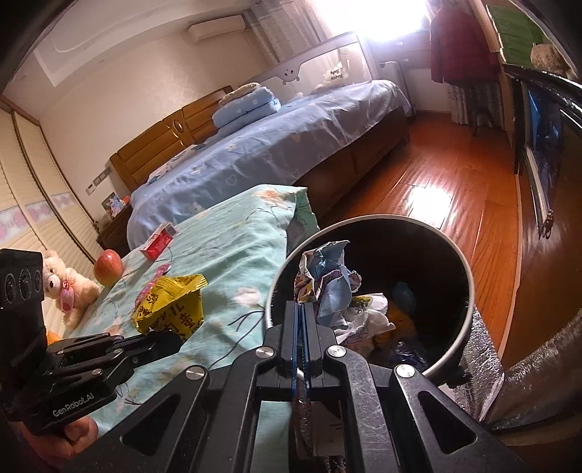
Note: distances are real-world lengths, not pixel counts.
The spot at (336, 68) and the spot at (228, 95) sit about 92 cm from each other.
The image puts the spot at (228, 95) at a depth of 147 cm.
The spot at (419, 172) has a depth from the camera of 108 cm.
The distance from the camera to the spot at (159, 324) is 13 cm.
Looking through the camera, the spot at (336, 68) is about 136 cm away.
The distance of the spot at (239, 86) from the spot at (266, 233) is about 311 cm.
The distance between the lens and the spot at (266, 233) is 31 cm.
